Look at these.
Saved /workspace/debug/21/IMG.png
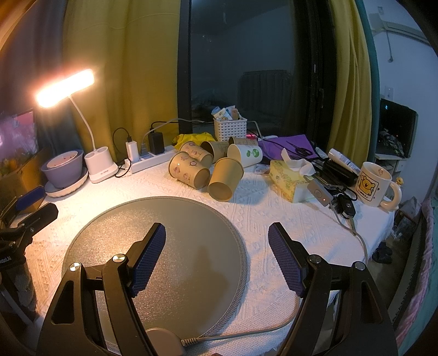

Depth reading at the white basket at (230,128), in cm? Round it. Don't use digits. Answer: fifty-four centimetres
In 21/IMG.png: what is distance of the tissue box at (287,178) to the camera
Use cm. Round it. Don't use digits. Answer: thirty-five centimetres
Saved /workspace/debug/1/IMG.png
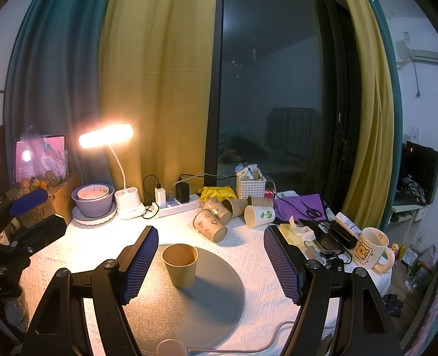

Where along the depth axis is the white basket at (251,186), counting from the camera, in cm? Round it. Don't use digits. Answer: sixty-five centimetres
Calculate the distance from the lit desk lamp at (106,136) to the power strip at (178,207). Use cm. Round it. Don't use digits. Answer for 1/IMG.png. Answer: thirty-five centimetres
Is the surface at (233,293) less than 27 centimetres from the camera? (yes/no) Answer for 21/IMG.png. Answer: yes
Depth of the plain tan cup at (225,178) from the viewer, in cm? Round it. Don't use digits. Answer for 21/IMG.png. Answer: thirty-three centimetres
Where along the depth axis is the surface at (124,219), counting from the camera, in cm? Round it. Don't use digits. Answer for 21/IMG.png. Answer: twenty-nine centimetres
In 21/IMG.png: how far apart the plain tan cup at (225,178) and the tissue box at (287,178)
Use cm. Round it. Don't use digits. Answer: fourteen centimetres
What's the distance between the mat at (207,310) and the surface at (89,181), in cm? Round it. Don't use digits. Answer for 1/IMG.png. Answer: sixty-four centimetres
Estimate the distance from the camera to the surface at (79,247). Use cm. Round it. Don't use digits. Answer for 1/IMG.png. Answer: thirty-seven centimetres
